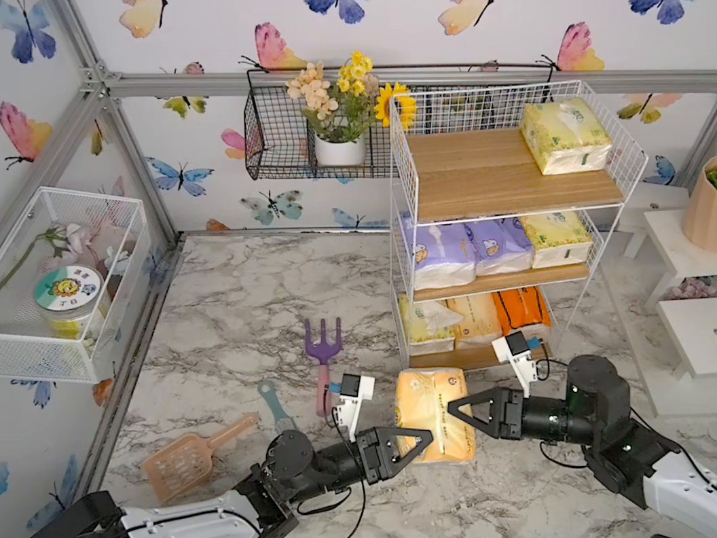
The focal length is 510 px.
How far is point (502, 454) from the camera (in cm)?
90.0
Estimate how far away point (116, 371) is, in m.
1.048
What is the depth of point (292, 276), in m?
1.157
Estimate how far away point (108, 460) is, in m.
0.897
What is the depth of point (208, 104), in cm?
100.7
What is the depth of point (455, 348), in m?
1.007
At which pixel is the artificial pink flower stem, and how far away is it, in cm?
(68, 242), 76.5 cm
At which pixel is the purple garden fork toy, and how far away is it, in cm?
(324, 351), 102.6 cm
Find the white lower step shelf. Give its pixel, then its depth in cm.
(715, 337), 86.3 cm
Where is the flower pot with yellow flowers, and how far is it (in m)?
(337, 108), 0.867 m
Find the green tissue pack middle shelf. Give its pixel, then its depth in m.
(565, 239), 0.802 m
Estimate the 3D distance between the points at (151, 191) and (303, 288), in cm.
40.2
